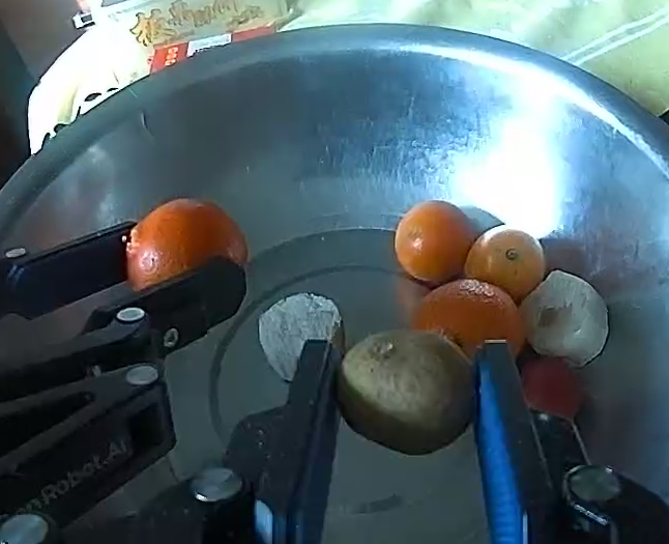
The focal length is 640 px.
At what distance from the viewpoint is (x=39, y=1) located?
38.08 inches

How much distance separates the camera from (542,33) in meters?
0.368

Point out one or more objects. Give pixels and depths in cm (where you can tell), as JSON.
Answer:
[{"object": "pale chunk", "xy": [303, 326]}, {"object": "brown kiwi-like fruit", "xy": [407, 394], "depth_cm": 10.7}, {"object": "pale fruit", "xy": [568, 321], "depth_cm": 23.0}]

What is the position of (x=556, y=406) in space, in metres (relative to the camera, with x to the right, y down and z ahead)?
(0.080, 0.050, 0.218)

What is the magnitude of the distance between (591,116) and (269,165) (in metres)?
0.150

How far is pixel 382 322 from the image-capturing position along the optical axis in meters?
0.274

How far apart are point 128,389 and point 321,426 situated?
45 mm

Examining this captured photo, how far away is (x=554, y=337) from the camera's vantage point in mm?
231

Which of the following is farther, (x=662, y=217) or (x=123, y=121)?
(x=123, y=121)

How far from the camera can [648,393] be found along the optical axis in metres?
0.203

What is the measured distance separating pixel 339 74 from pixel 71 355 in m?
0.197

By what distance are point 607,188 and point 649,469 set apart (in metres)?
0.115

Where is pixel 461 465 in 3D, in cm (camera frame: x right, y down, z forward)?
(4.6, 7.4, 23.0)

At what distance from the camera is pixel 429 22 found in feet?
1.299

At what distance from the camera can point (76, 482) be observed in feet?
0.346

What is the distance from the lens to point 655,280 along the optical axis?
0.215m

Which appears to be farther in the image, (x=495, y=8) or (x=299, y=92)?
(x=495, y=8)

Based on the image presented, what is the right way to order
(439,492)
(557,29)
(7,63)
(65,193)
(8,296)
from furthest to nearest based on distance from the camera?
(7,63), (557,29), (65,193), (439,492), (8,296)
